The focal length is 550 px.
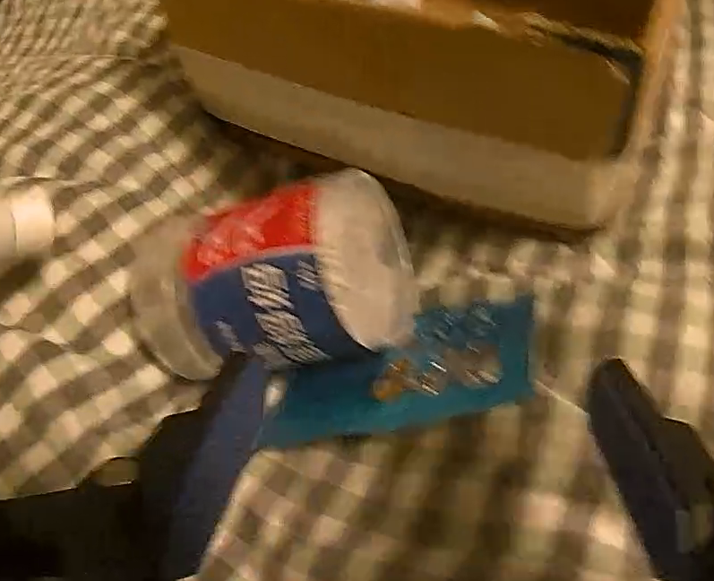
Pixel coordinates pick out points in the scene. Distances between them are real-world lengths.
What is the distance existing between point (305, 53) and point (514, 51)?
84mm

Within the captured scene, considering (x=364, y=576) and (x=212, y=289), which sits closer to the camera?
(x=364, y=576)

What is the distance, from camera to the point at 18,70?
0.336 metres

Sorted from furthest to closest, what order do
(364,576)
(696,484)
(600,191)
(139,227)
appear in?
(139,227)
(600,191)
(364,576)
(696,484)

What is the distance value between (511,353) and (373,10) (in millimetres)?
118

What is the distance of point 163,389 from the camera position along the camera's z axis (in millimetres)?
205

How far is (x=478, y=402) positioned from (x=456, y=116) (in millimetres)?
100

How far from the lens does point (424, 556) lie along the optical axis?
13.0cm

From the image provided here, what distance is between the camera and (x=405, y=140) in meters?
0.212

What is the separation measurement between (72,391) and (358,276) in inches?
4.43

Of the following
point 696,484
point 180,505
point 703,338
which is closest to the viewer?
point 696,484

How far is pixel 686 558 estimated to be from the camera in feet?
0.192

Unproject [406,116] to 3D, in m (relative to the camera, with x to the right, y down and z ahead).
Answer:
(0.018, -0.065, 0.200)

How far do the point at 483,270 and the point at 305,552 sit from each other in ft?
0.445

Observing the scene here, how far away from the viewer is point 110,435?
18.3 cm

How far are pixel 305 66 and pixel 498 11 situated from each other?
0.184 metres

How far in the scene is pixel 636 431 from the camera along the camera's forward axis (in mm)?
79

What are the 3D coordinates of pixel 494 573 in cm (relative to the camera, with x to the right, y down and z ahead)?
(3.1, 7.0, 11.9)

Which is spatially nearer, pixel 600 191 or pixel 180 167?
pixel 600 191

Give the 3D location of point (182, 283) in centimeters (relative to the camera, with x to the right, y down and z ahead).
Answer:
(-6.0, -0.1, 18.3)

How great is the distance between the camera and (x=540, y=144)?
181 millimetres

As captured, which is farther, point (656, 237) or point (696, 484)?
point (656, 237)

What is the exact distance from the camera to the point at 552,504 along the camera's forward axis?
12.9 centimetres
